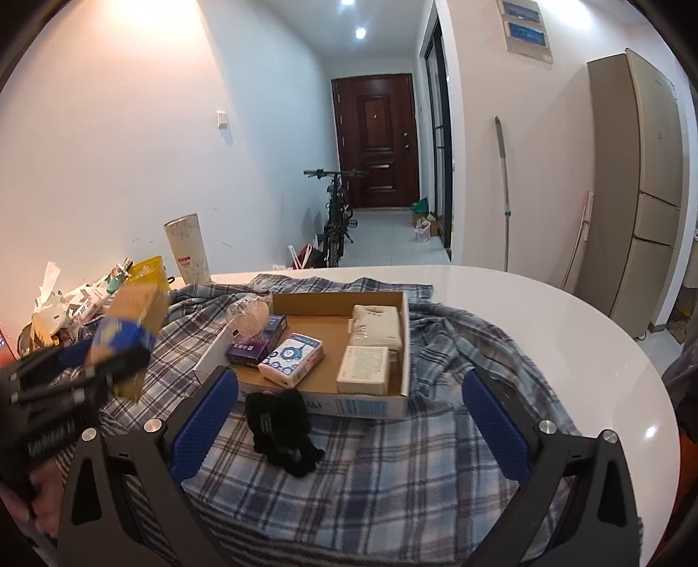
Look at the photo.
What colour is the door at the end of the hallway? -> Dark reddish brown
The white round table @ (567, 332) — depth (millimetres)? Tell me briefly. -> It's roughly 318 mm from the lens.
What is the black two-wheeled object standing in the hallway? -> It is a bicycle.
Who is nearer to the camera, the tissue pack @ (292, 360) or the tall white cup @ (188, 255)? Tell me briefly. -> The closer one is the tissue pack.
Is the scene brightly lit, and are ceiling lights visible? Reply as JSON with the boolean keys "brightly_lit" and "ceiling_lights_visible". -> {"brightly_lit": true, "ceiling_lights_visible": true}
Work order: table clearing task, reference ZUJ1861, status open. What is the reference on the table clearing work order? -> The work order reference is ZUJ1861.
